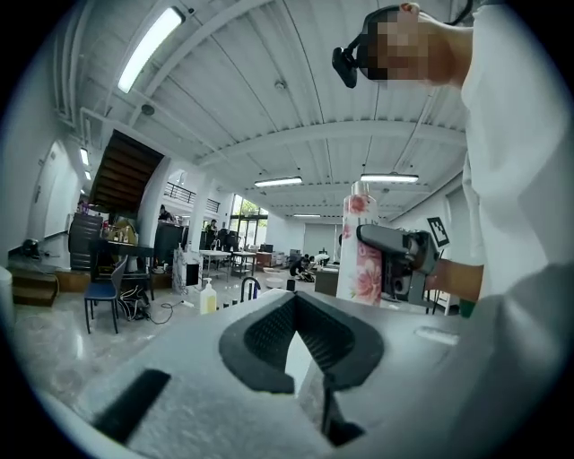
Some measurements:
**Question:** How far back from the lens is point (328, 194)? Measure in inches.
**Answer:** Roughly 157.8 in from the viewpoint.

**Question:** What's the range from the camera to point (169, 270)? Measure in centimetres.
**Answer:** Looks like 219.5 cm.

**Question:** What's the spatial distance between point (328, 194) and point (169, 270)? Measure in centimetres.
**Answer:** Somewhere around 455.7 cm.

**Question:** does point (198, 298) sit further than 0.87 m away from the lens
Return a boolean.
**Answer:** True

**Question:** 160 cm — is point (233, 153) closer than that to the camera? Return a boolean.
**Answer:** False

